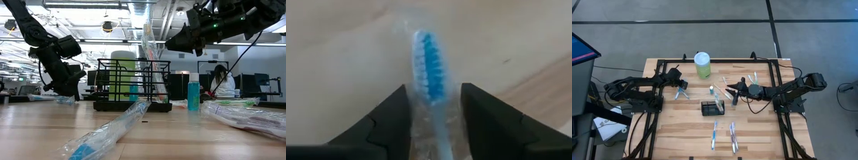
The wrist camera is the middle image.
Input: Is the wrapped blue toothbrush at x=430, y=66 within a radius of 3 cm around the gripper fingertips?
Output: yes
